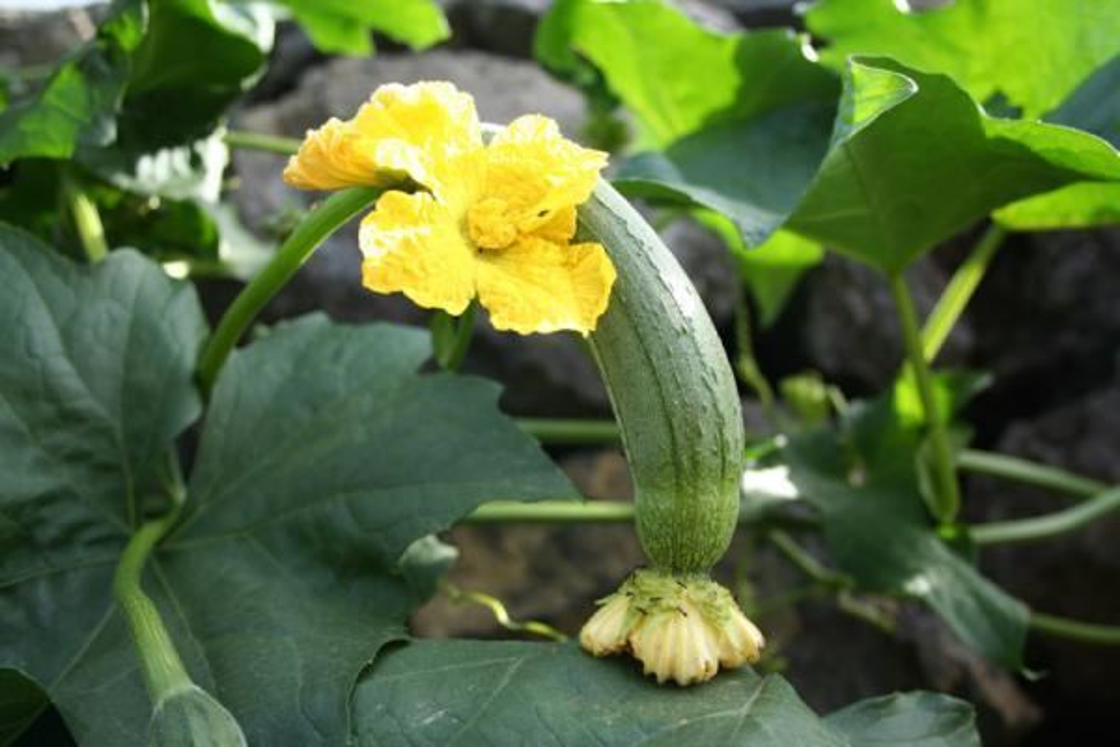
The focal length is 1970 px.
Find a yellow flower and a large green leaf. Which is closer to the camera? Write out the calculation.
Yellow flower: at (467, 210), depth: about 73.6 cm
Large green leaf: at (900, 518), depth: about 106.2 cm
Comparison: 73.6 < 106.2
Closer to the camera: yellow flower
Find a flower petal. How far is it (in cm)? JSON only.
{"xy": [391, 140], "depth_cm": 73.4}
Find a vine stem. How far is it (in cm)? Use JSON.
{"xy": [928, 406], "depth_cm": 107.7}
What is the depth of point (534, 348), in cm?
142.0
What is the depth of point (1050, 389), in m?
1.529
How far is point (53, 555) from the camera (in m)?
0.858
